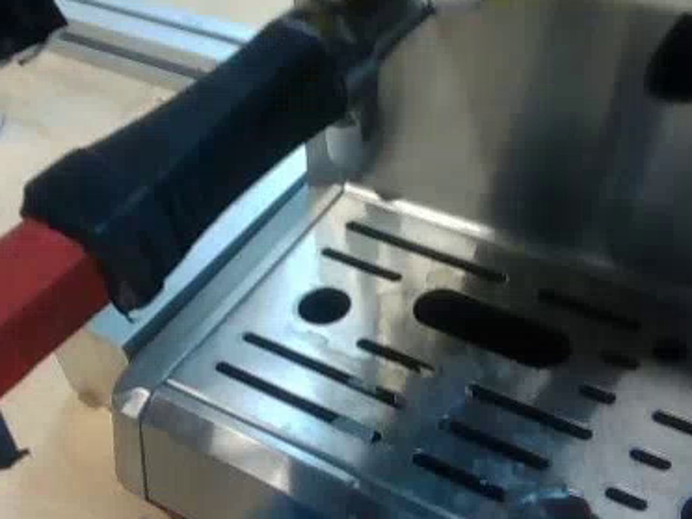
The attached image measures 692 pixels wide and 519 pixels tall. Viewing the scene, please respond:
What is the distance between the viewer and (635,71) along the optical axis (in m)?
0.340

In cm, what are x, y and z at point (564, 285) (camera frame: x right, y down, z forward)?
(7.4, 0.9, 38.7)

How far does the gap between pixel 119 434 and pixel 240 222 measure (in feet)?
0.339

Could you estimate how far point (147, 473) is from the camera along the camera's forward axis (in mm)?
387

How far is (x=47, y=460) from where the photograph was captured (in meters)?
0.437

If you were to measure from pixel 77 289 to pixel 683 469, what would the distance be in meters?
0.194

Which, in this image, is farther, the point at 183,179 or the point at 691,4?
the point at 183,179

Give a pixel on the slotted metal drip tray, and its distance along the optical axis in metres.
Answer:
(529, 387), 0.356 metres

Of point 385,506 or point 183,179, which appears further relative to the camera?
point 385,506

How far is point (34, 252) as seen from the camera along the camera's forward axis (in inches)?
8.32

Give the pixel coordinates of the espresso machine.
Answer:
(659, 146)

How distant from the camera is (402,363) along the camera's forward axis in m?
0.371

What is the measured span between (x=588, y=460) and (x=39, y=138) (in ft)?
1.239

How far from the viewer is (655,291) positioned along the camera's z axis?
378mm

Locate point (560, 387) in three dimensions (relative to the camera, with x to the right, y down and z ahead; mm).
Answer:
(67, 40, 355)

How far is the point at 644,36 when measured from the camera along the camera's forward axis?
332 mm

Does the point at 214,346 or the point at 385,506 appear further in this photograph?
the point at 214,346

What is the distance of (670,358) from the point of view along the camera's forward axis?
14.22 inches

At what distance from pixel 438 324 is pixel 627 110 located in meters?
0.092
